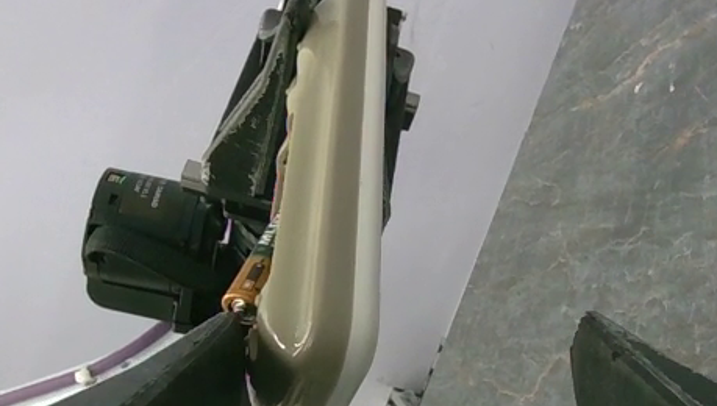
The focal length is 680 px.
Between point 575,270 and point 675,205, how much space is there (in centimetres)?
11.2

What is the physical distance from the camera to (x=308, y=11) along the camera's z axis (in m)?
0.202

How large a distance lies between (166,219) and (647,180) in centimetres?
35.7

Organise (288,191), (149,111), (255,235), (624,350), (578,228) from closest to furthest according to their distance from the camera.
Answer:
1. (624,350)
2. (288,191)
3. (255,235)
4. (578,228)
5. (149,111)

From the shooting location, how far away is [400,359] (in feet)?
2.719

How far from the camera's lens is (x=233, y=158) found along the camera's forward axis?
0.788 feet

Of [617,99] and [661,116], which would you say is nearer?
[661,116]

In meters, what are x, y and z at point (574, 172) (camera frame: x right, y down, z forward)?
(0.201, -0.028, 0.617)

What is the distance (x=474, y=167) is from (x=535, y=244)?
0.211 meters

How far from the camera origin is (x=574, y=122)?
2.141 ft

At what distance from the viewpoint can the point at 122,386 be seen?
0.102m

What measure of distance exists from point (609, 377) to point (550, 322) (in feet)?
1.540

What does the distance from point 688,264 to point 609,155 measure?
0.530 feet

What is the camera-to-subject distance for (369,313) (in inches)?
5.05

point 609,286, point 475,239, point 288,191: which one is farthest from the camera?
point 475,239

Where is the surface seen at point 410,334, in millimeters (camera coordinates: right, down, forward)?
(65, 164, 828)

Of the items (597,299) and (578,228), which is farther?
(578,228)

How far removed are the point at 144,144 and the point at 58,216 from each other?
0.379ft

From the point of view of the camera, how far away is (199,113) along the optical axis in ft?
2.472

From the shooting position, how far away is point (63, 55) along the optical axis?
0.720m

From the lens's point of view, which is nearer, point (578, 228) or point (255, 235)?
point (255, 235)

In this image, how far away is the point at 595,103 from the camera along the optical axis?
62.7cm

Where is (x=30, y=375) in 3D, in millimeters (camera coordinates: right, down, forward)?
(-349, 186, 739)
